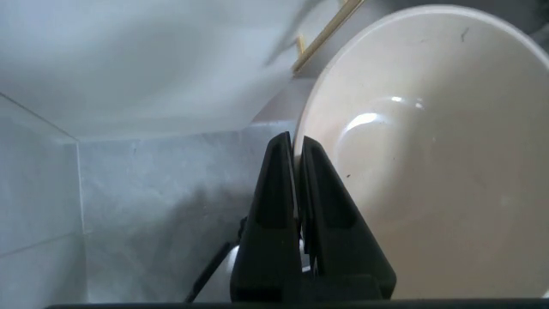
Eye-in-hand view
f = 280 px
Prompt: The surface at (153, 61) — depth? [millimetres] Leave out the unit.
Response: 290

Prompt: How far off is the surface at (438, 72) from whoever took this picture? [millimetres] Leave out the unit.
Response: 148

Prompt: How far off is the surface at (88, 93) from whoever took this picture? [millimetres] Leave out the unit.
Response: 344

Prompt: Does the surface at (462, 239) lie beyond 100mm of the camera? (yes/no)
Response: Yes.

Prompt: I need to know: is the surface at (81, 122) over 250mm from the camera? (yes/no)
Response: Yes.

